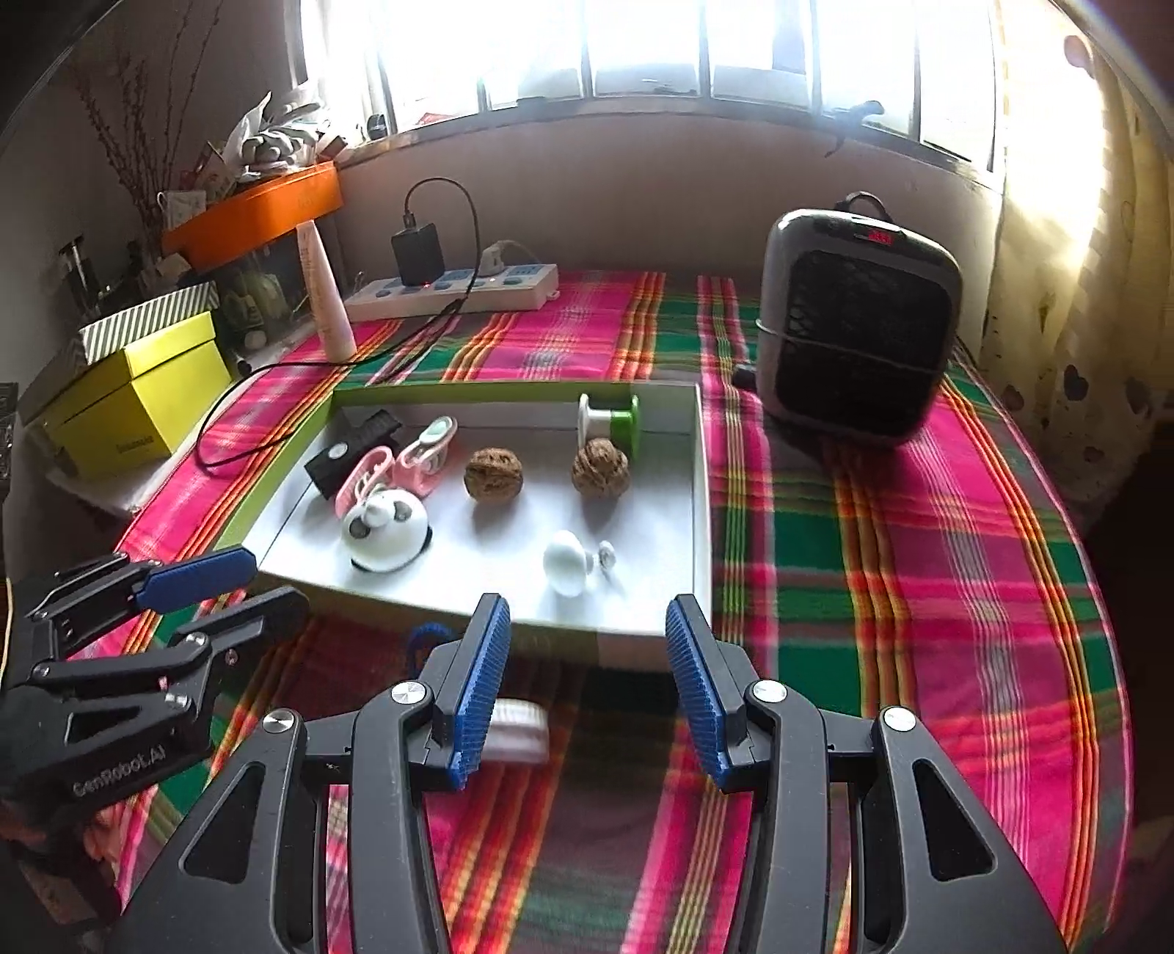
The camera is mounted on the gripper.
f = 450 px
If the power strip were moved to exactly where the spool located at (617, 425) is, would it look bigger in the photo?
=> yes
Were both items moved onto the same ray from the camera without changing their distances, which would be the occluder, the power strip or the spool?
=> the spool
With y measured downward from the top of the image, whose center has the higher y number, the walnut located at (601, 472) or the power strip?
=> the walnut
